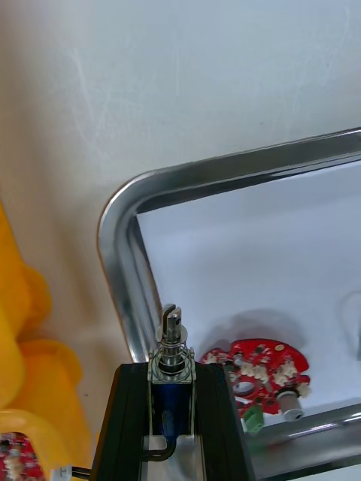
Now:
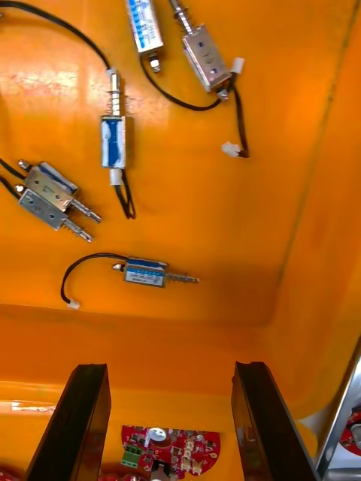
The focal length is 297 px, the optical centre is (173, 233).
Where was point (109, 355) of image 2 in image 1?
out of view
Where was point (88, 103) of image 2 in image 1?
out of view
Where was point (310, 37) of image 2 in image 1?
out of view
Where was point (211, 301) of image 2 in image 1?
out of view
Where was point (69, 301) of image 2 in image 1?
out of view
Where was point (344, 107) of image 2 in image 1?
out of view
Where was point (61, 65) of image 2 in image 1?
out of view
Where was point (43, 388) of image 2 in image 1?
out of view
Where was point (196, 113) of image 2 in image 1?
out of view
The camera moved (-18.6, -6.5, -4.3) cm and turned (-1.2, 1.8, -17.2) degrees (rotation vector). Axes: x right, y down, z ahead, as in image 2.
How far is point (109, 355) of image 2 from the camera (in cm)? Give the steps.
In image 1: out of view, so can't triangulate
Depth by eye: about 19.7 cm
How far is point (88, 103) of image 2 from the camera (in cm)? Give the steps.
In image 1: out of view, so can't triangulate
Depth by eye: about 17.8 cm
